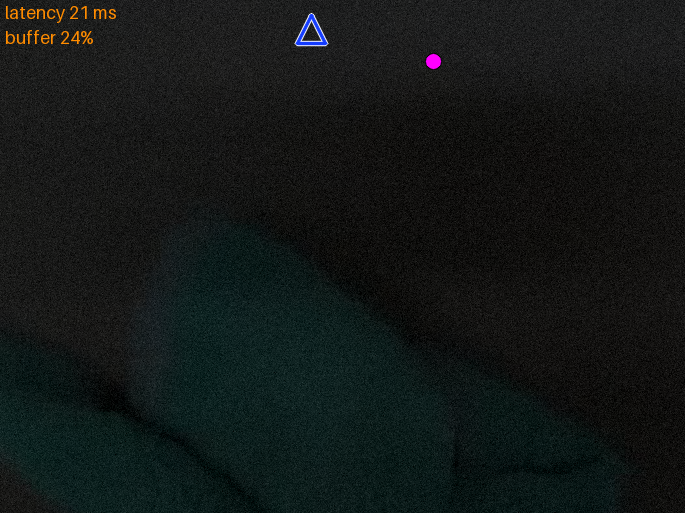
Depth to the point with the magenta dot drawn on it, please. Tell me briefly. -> Its depth is about 165 millimetres.
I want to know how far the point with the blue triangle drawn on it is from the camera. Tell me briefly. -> Looks like 167 millimetres.
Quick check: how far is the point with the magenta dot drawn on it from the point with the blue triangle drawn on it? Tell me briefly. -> They're about 20 millimetres apart.
